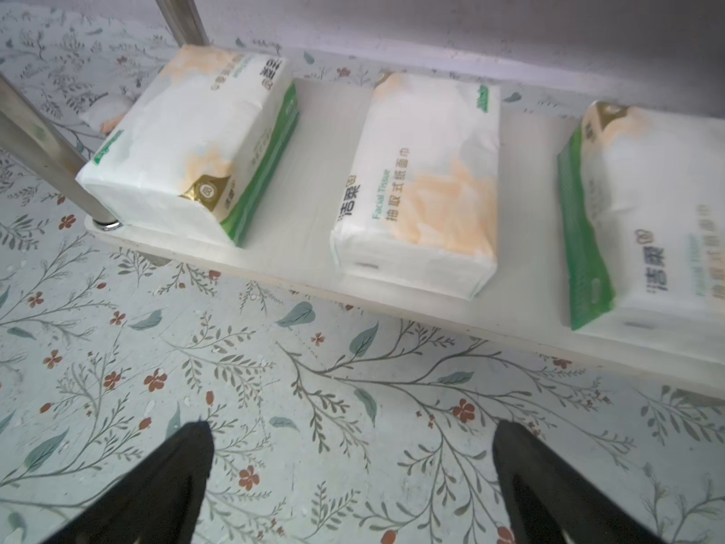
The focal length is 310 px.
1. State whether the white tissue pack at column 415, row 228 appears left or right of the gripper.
Right.
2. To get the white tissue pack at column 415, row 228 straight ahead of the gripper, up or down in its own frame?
Up.
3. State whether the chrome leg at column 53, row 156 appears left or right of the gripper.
Left.
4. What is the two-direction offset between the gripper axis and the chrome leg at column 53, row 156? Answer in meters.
0.183 m left, 0.062 m up.
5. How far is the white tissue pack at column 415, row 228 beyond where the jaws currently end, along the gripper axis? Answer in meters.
0.089 m.
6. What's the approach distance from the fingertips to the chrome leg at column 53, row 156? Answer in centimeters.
12.9 cm.
